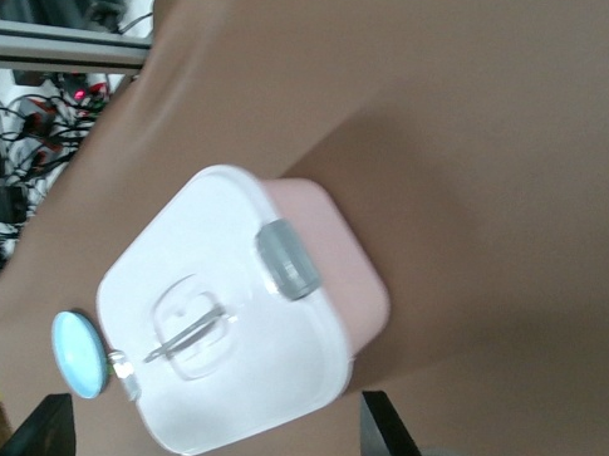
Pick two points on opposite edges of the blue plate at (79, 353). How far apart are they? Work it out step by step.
True span ≈ 18.3 cm
Edges: (63, 311), (95, 396)
Span in the image = √((95 − 63)² + (396 − 311)²) = 91 px
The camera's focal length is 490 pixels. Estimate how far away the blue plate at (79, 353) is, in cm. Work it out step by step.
Distance from the camera = focal length × true span ÷ span in the image = 490 × 18.3 ÷ 91 = 98.5 cm
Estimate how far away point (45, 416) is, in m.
0.133
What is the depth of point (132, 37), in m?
0.666
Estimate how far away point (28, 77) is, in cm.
87.2
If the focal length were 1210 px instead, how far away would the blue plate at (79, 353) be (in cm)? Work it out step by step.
Distance from the camera = focal length × true span ÷ span in the image = 1210 × 18.3 ÷ 91 = 243.3 cm
